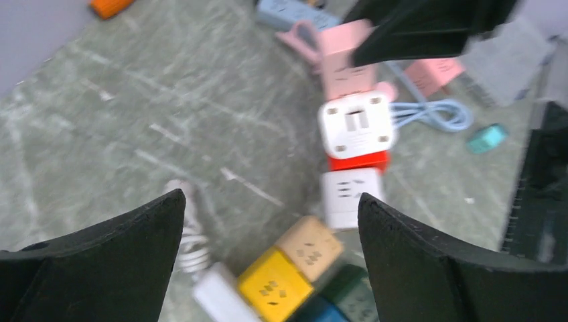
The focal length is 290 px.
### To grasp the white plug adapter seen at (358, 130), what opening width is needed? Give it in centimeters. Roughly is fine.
Approx. 7 cm.

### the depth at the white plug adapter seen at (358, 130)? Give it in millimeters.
Approx. 270 mm.

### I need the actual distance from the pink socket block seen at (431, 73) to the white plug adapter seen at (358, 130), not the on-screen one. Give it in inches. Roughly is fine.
Approx. 10 in.

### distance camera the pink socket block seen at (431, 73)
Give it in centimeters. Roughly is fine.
Approx. 45 cm.

